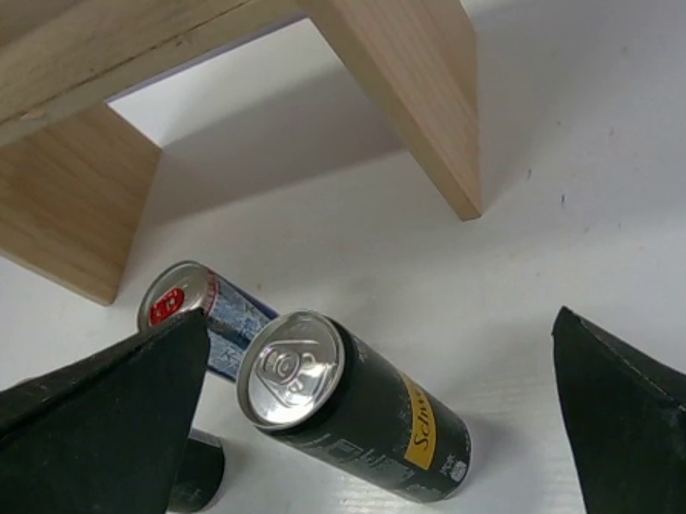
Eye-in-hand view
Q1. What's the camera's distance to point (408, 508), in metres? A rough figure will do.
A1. 0.35m.

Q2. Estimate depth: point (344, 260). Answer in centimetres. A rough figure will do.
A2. 48cm.

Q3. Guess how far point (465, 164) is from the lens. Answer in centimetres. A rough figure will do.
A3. 42cm.

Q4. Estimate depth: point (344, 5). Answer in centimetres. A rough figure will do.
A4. 29cm.

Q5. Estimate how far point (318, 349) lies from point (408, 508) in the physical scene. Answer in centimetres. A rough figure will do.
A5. 15cm.

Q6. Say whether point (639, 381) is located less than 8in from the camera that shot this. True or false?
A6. True.

